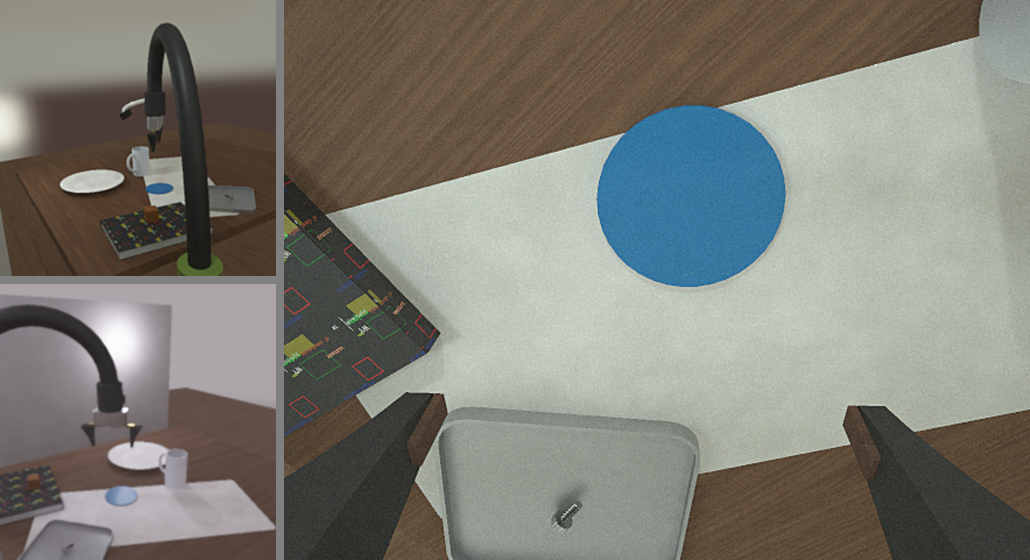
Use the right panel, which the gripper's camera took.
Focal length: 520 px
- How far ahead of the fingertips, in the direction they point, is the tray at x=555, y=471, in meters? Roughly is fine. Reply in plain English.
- Only counting the approach direction, the tray at x=555, y=471 is forward of the fingertip plane by 0.15 meters.
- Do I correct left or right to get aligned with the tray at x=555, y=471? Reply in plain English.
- Compared with the jaws, the tray at x=555, y=471 is off to the left.
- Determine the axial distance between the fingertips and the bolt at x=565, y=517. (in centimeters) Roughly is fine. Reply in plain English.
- The forward offset of the bolt at x=565, y=517 from the gripper's fingertips along the approach axis is 14 centimeters.
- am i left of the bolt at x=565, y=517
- no
